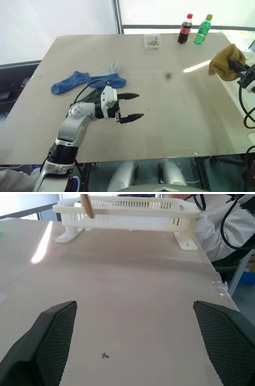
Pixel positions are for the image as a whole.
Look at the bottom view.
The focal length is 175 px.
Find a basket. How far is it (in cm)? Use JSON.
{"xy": [128, 212], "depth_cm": 38.1}
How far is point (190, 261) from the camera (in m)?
0.397
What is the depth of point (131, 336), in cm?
20.8
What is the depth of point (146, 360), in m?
0.181
